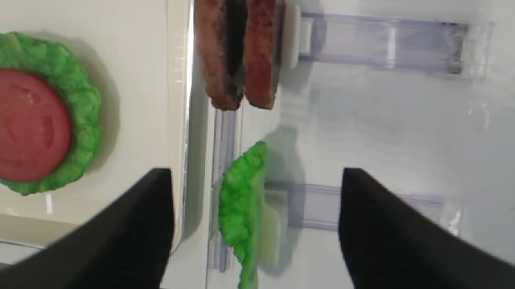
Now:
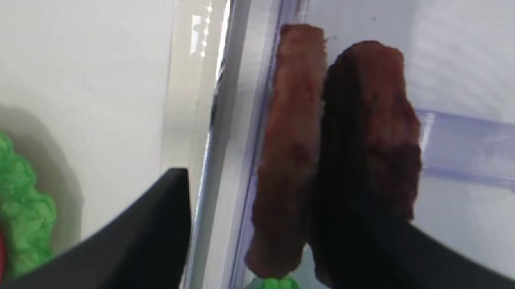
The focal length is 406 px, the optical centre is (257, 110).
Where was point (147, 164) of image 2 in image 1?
[158, 71]
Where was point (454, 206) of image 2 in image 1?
[381, 89]
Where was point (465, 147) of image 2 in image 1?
[382, 42]
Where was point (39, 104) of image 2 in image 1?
[90, 35]
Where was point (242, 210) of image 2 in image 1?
hidden
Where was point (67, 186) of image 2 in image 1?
[109, 90]
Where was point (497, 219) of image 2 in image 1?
[419, 98]
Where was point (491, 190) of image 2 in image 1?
[409, 74]
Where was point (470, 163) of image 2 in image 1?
[388, 54]
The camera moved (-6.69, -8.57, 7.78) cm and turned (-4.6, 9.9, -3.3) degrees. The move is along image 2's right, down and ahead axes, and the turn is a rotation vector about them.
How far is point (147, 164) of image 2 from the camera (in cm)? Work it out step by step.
Match in image 1: (158, 71)
Lens distortion: small
Corrected for the turn = (158, 71) rotated by (4.6, -9.9, 3.3) degrees = (82, 26)
Parallax in y = 26 - 164 = -138 px
Pixels from centre = 26 - 110 = -84 px
Depth = (focal length · move down - pixels from centre · move ahead) / parallax = (406 · (-8.57) - (-84) · 7.78) / (-138) = (-3479.42 - (-653.52)) / (-138) = -2825.9 / (-138) = 20.5 cm
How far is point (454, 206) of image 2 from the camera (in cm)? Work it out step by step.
Match in image 1: (381, 89)
Lens distortion: small
Corrected for the turn = (381, 89) rotated by (4.6, -9.9, 3.3) degrees = (310, 62)
Parallax in x = 310 - 454 = -144 px
Pixels from centre = 310 - 257 = 53 px
Depth = (focal length · move right - pixels from centre · move ahead) / parallax = (406 · (-6.69) - 53 · 7.78) / (-144) = (-2716.14 - 412.34) / (-144) = -3128.48 / (-144) = 21.7 cm
